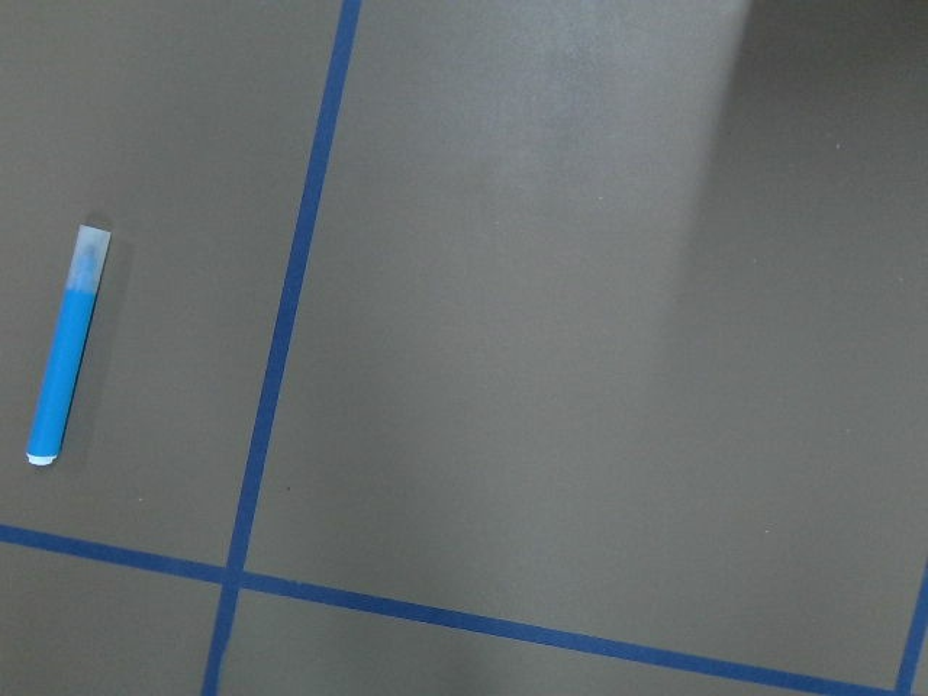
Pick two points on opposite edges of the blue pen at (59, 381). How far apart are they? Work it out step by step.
Actual size ≈ 13.2 cm
Edges: (40, 464), (95, 228)
Size in pixels = √((95 − 40)² + (464 − 228)²) = 242 px
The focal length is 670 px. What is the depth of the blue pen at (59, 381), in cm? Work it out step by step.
Depth = focal length × actual size / size in pixels = 670 × 13.2 / 242 = 36.5 cm
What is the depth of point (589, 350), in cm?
38.0
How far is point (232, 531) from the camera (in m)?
0.38
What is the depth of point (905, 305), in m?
0.38
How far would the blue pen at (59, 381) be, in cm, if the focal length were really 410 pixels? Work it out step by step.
Depth = focal length × actual size / size in pixels = 410 × 13.2 / 242 = 22.4 cm
